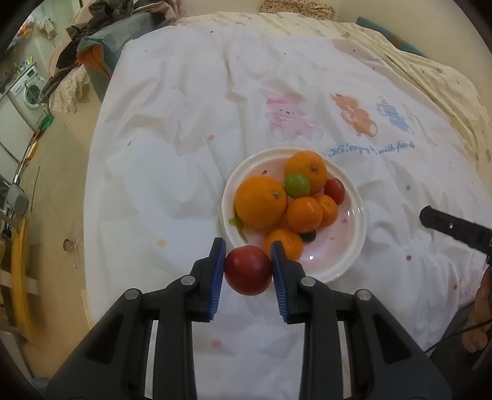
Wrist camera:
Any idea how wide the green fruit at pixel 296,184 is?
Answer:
approximately 1.2 in
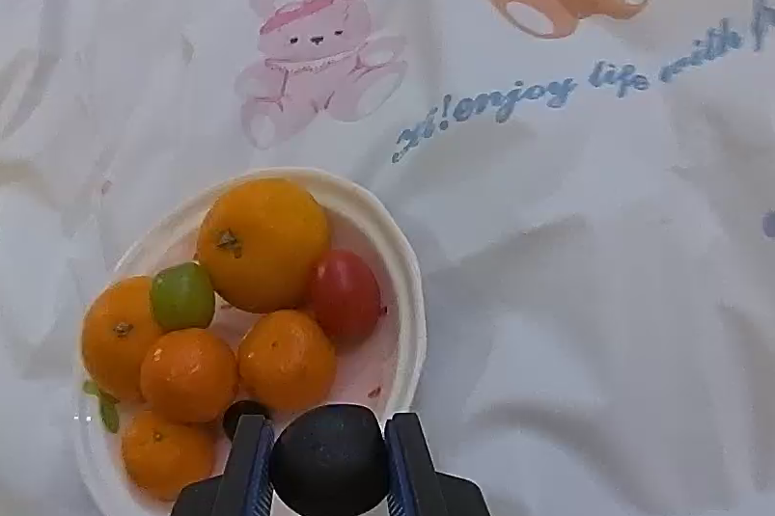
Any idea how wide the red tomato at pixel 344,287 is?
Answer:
approximately 1.2 in
